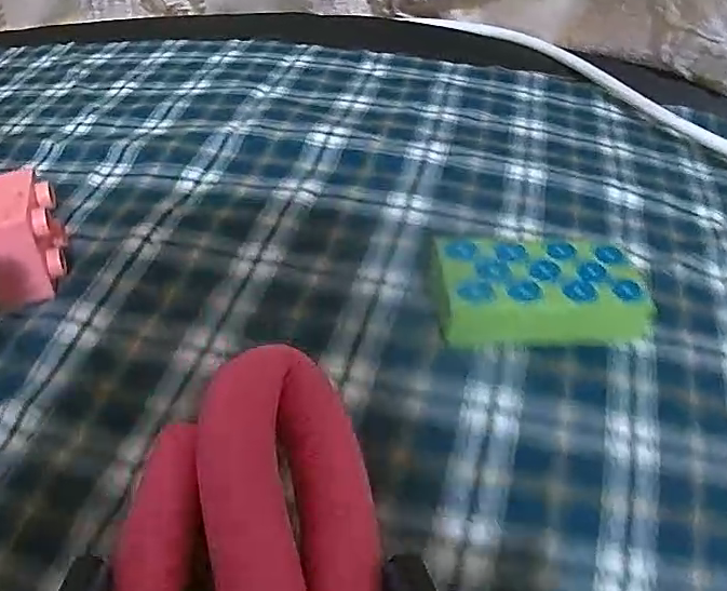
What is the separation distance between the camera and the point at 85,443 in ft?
0.491

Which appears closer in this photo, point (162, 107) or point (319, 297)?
point (319, 297)

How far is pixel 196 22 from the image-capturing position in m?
0.370

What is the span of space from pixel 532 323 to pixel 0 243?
150 mm

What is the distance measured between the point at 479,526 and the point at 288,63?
0.252 meters

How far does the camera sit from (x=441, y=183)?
9.38 inches

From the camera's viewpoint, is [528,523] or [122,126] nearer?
[528,523]

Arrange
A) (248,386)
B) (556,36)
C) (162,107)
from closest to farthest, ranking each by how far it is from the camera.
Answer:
(248,386) < (162,107) < (556,36)

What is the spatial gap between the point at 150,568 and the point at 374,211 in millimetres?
149

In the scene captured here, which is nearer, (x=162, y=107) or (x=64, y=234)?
(x=64, y=234)

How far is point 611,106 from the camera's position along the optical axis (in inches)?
11.91

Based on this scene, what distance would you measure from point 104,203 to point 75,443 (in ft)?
0.348

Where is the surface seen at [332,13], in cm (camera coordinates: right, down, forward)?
(-1.3, -16.5, 36.5)

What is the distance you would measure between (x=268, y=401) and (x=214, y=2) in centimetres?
33.0

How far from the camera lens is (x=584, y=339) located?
18.1 cm

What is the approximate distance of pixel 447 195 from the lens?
0.234 metres

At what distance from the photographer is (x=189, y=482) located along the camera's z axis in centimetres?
11.7

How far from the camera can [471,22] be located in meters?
0.350

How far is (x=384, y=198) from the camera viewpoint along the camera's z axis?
0.753ft

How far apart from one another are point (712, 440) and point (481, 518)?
72 millimetres

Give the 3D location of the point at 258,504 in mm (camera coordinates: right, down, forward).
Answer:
(-17, 35, 107)

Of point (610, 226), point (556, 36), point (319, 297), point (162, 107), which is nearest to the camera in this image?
point (319, 297)

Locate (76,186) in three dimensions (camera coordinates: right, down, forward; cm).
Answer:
(-10.8, -4.5, 23.6)
